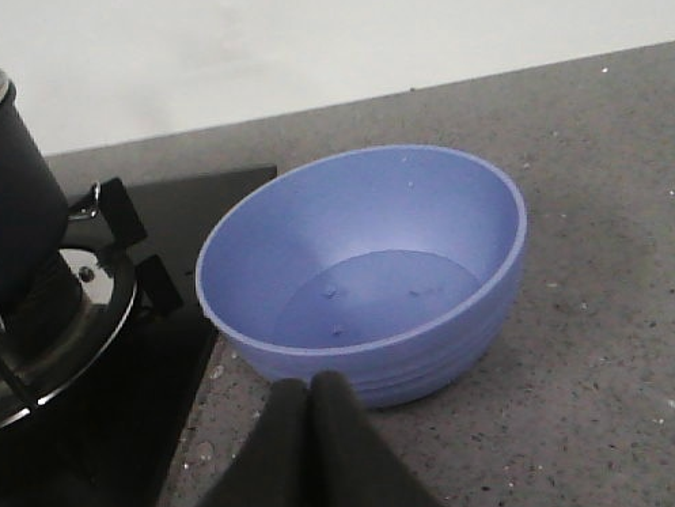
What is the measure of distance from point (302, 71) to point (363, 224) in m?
0.266

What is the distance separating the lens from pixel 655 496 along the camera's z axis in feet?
0.815

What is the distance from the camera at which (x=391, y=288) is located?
0.352 meters

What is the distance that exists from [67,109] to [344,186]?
389 mm

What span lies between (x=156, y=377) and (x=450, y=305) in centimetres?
15.9

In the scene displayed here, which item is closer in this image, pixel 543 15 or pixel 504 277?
pixel 504 277

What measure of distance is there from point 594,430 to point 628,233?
13.0 cm

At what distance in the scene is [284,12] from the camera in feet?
1.812

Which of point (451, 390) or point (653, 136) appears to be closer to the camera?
point (451, 390)

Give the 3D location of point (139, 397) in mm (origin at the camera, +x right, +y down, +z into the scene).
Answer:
(-103, 75, 345)

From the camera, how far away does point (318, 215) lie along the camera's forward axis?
0.359 metres

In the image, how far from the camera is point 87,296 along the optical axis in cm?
40.9

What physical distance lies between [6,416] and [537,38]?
18.44 inches

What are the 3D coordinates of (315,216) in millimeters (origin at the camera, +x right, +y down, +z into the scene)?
(-12, -20, 359)

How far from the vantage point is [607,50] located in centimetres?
54.7

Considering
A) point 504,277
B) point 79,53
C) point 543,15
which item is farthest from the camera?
point 79,53

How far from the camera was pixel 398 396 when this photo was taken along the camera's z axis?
0.263 meters

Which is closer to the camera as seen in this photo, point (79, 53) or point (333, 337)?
point (333, 337)

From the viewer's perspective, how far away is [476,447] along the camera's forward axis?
0.280 meters

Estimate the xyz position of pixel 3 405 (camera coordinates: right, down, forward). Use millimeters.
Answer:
(-179, 81, 353)

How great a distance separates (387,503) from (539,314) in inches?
10.65

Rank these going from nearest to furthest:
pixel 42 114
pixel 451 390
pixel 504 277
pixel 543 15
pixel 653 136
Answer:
pixel 504 277, pixel 451 390, pixel 653 136, pixel 543 15, pixel 42 114

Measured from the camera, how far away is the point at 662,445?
26.3cm
